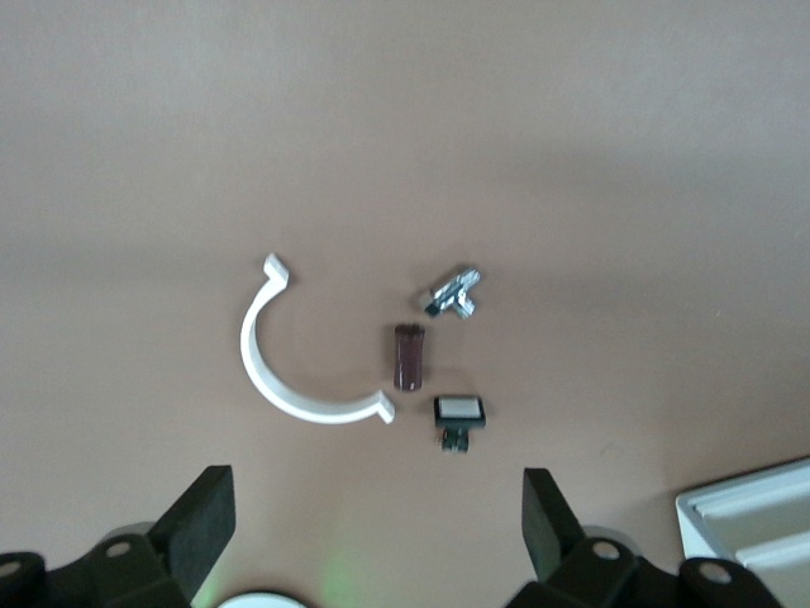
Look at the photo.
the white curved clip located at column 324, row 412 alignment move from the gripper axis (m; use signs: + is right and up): [-0.076, -0.072]
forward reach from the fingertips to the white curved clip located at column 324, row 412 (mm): 331
